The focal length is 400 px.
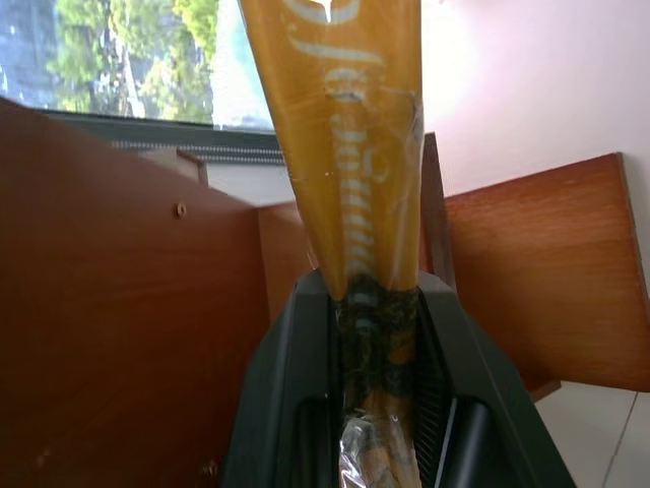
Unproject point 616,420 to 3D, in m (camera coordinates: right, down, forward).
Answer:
(0.221, 0.132, 0.299)

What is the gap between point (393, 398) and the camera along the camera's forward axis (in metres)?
0.073

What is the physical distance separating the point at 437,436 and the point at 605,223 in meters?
0.289

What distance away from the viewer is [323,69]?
0.062 meters

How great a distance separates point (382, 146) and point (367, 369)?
0.038m

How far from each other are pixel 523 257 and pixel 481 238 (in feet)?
0.138

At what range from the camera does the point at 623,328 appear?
28.0 centimetres

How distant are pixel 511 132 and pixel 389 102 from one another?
0.321 m

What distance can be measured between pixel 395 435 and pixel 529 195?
30.3 centimetres

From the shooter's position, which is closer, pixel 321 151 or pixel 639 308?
pixel 321 151

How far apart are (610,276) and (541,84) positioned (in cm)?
15.5

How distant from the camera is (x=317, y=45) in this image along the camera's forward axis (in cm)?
6.2

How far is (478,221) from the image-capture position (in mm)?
366

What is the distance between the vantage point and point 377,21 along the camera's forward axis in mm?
61

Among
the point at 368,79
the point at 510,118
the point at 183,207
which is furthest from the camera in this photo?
the point at 510,118

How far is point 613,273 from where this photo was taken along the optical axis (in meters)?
0.282

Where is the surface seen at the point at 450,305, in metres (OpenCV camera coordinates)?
(0.023, 0.011, 0.073)

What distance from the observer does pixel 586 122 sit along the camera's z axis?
290mm

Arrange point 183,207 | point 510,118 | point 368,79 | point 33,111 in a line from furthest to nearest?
point 510,118 → point 183,207 → point 33,111 → point 368,79

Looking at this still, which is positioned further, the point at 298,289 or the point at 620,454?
the point at 620,454

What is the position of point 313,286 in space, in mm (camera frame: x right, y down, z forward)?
(-2, 8, 75)

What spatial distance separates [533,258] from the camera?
32.8 cm

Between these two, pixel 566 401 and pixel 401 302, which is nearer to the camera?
pixel 401 302
